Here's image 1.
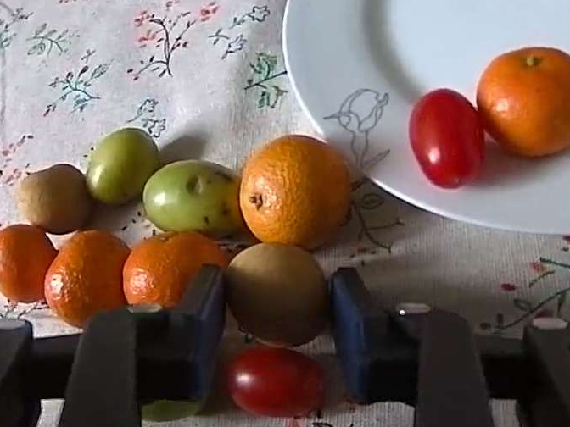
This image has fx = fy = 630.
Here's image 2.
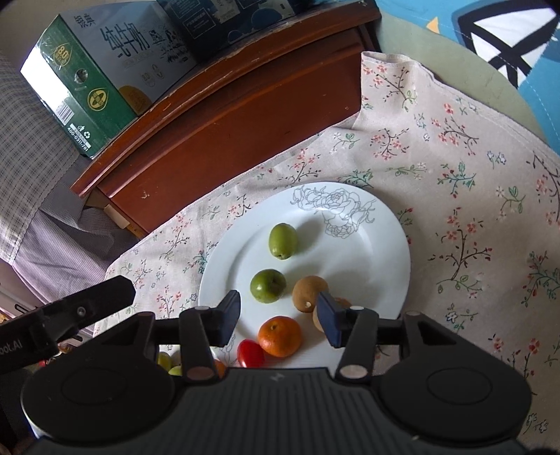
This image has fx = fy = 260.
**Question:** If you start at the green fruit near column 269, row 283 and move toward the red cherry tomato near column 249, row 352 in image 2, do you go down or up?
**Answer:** Down

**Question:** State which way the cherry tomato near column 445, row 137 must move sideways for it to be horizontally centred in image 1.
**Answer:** Left

